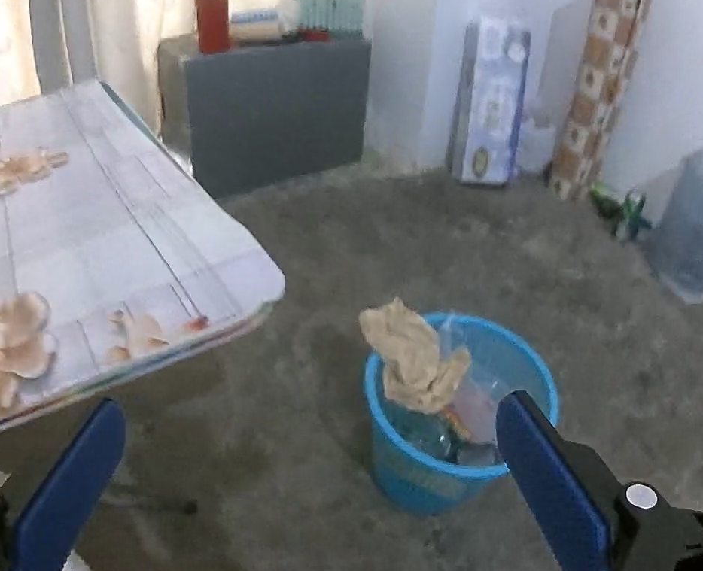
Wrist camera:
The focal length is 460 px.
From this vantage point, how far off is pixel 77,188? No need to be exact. 31 centimetres.
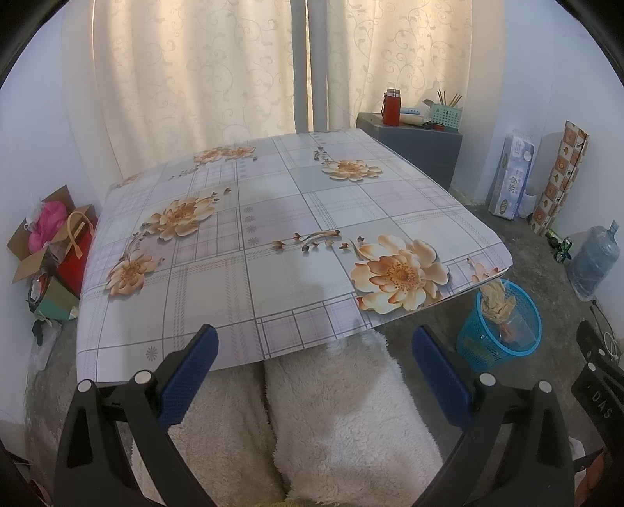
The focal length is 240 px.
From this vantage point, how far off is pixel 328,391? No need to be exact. 16 centimetres.
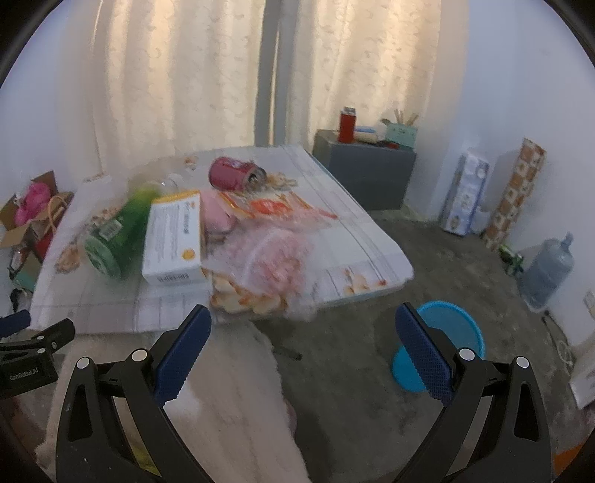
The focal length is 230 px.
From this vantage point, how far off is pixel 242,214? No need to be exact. 26 centimetres.
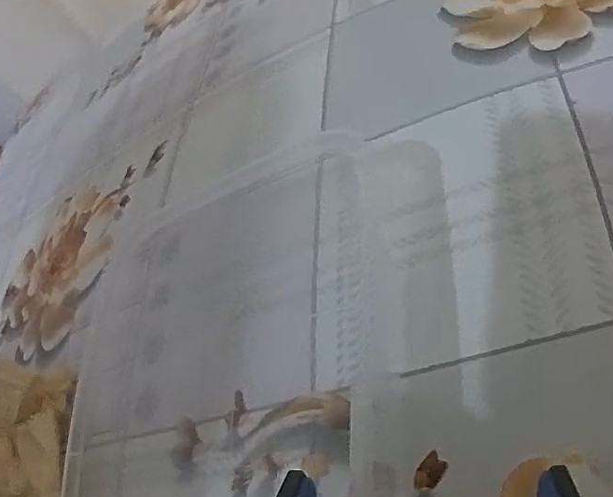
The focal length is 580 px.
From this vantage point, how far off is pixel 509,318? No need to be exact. 13 centimetres.
